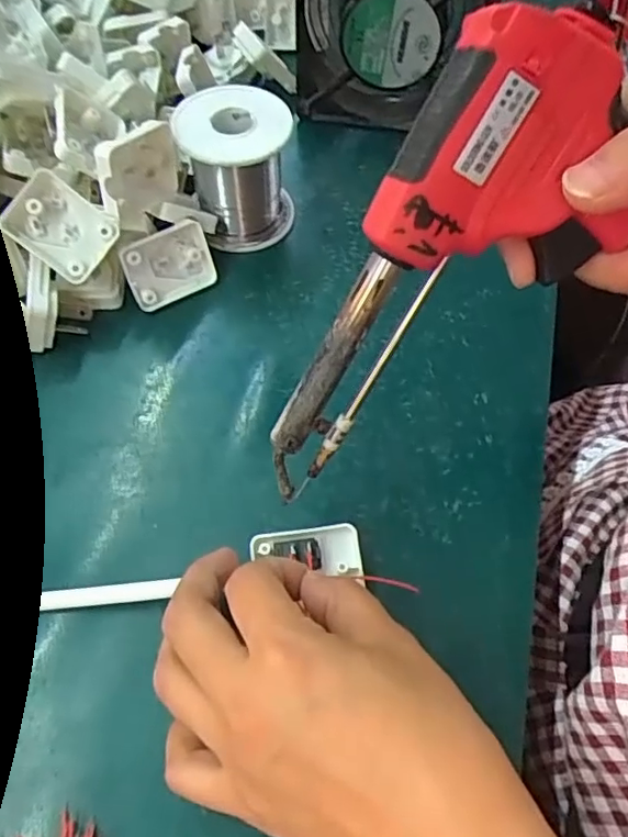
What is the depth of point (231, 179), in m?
0.353
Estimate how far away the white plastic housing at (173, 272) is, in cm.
36.3
